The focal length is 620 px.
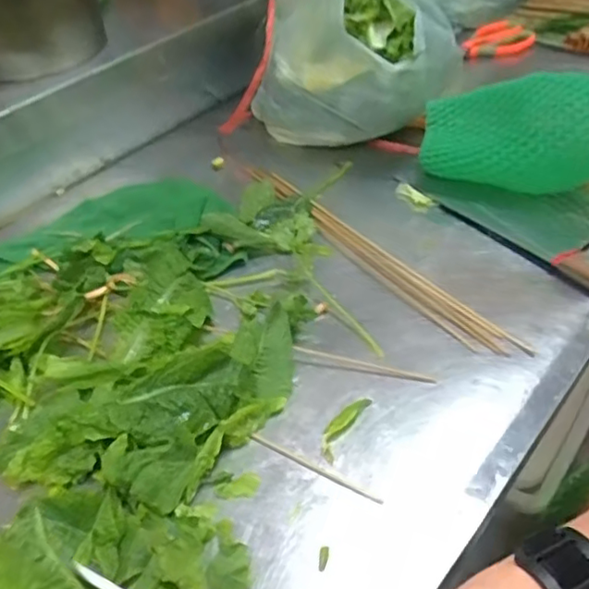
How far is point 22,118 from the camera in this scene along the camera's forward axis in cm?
79.9

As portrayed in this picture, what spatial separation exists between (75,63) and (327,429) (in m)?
0.561

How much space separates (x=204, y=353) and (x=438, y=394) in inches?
7.51

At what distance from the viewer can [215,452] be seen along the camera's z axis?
0.467 metres

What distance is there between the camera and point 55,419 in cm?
48.1

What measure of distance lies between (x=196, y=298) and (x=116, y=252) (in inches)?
4.36

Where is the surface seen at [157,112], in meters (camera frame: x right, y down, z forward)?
(-0.195, -0.260, 0.877)

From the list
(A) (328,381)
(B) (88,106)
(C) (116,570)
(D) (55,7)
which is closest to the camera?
(C) (116,570)

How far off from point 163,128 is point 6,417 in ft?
1.615

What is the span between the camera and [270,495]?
456mm

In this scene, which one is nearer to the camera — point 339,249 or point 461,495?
point 461,495

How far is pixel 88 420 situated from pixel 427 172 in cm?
45.6

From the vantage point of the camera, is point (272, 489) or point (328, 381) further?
point (328, 381)

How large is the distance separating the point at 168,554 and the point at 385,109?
520 millimetres

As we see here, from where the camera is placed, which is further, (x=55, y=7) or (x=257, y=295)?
(x=55, y=7)

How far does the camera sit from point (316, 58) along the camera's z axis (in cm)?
71.8

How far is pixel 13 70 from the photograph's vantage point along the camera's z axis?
2.358ft

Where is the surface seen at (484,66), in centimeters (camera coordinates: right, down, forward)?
(29.1, -34.9, 91.8)

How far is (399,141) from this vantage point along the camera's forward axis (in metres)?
0.763

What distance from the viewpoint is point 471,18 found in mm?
957

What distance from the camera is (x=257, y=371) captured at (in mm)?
525

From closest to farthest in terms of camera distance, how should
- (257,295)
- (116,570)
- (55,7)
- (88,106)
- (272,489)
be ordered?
(116,570) → (272,489) → (257,295) → (55,7) → (88,106)

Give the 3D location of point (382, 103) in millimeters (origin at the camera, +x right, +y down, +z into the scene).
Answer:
(102, -221, 700)
